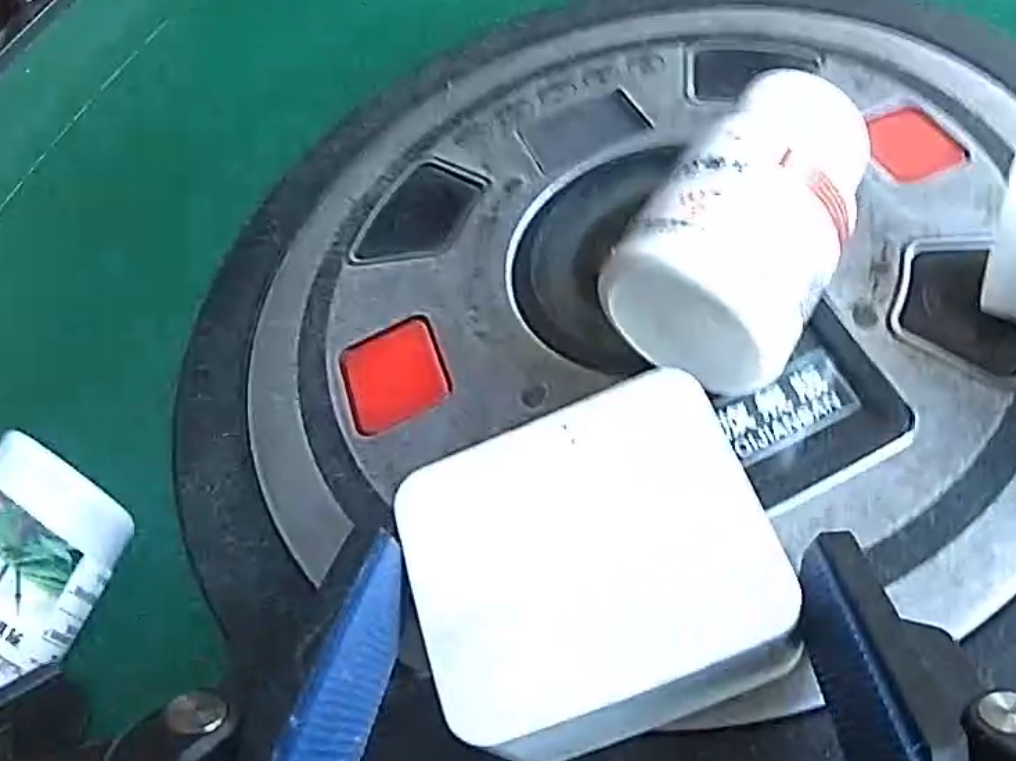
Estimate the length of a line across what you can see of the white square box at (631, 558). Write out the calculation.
Real size ≈ 4.8 cm
Edges: (427, 645), (760, 504)
Size in pixels = √((760 - 427)² + (645 - 504)²) = 362 px
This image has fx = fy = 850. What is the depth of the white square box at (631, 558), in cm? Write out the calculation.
Distance from the camera = focal length × real size / size in pixels = 850 × 4.8 / 362 = 11.3 cm
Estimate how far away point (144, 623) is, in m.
0.15
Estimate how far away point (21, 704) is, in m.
0.12
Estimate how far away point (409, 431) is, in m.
0.17
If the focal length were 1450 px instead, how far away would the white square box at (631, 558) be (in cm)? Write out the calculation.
Distance from the camera = focal length × real size / size in pixels = 1450 × 4.8 / 362 = 19.2 cm
